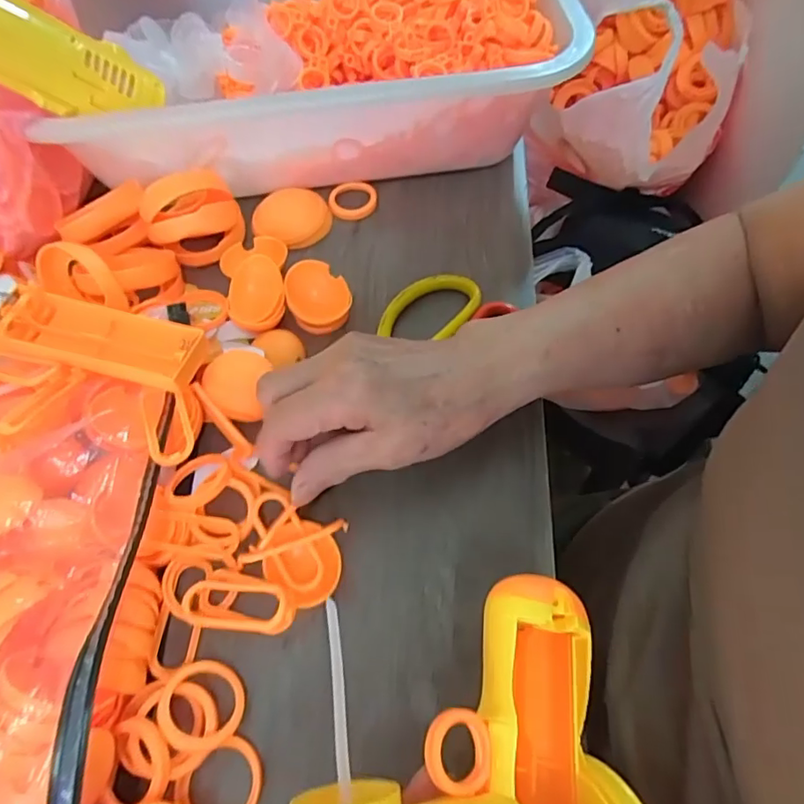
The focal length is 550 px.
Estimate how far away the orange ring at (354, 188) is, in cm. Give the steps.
Edge pixels: (327, 201), (377, 201)
Actual size ≈ 3.7 cm
Apparent size = 377 − 327 = 50 px
Distance from the camera = focal length × actual size ÷ apparent size = 550 × 3.7 ÷ 50 = 40.7 cm
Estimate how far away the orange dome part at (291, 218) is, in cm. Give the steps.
Edge pixels: (251, 218), (332, 218)
Actual size ≈ 5.8 cm
Apparent size = 332 − 251 = 81 px
Distance from the camera = focal length × actual size ÷ apparent size = 550 × 5.8 ÷ 81 = 39.4 cm
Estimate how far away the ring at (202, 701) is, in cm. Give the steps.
Edge pixels: (200, 660), (199, 750)
Actual size ≈ 3.9 cm
Apparent size = √((200 − 199)² + (750 − 660)²) = 90 px
Distance from the camera = focal length × actual size ÷ apparent size = 550 × 3.9 ÷ 90 = 23.8 cm
